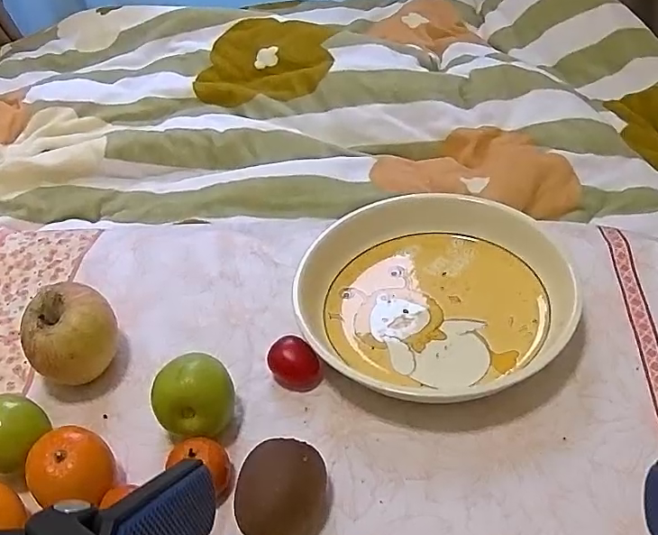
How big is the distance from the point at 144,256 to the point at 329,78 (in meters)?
0.586

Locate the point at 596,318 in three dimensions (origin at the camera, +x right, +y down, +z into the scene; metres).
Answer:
(0.194, 0.036, 0.463)

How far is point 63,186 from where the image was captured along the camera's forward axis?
100.3 cm

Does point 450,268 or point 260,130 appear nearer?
point 450,268

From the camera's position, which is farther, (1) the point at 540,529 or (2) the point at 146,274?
(2) the point at 146,274

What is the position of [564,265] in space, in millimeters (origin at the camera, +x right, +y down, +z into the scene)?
(168, -2, 461)

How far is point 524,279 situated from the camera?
48.9 cm

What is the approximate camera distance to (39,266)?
0.576 metres

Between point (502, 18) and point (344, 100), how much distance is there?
459 mm

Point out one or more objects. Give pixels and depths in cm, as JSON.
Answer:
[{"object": "empty cream-and-yellow plate", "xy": [316, 283], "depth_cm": 49.2}, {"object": "brown kiwi", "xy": [282, 493], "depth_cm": 35.2}]

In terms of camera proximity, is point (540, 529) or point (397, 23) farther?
point (397, 23)

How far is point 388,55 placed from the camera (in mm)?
1064

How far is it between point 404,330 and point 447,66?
81.3cm

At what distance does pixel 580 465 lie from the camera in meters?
0.377

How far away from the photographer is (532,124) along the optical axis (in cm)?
94.8

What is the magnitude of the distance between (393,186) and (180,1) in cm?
104.3

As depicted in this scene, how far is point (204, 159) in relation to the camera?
0.999 meters

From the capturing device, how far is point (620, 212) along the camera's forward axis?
81.6cm
